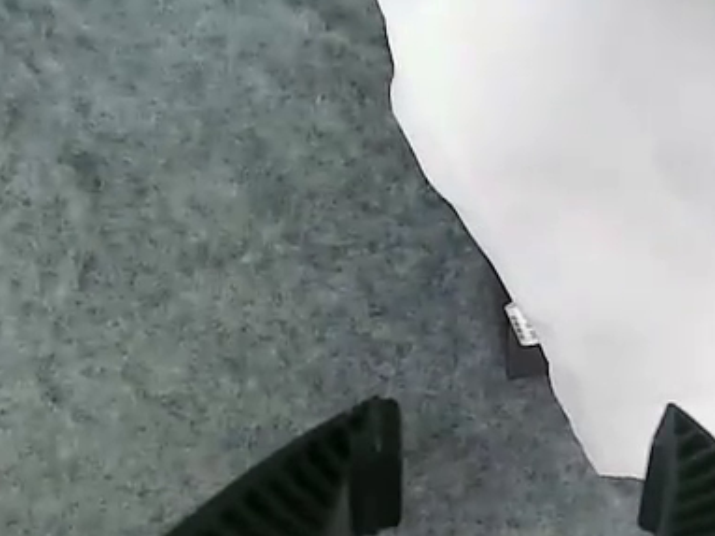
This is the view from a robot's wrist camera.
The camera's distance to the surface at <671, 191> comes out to 208 mm.
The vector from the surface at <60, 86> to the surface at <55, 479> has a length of 118 mm.
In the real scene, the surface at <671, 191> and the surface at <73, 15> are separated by 165 mm, point to point.
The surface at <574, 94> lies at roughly 204 mm from the camera.
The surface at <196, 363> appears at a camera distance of 259 mm.
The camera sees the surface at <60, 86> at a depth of 242 mm.
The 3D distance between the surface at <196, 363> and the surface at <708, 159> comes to 156 mm.
